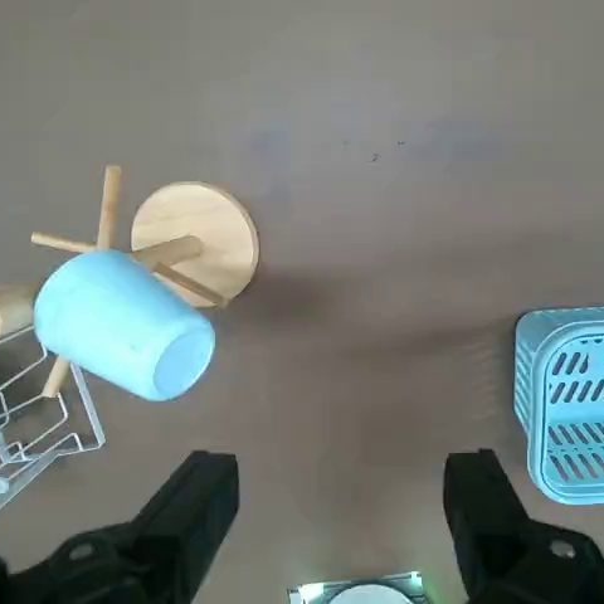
Suppose the blue IKEA cup at (107,315) gets nudged to the right in the picture; would it end up more centred?

yes

Suppose the left side of the image were blacked out. Would the blue IKEA cup at (107,315) be hidden?

yes

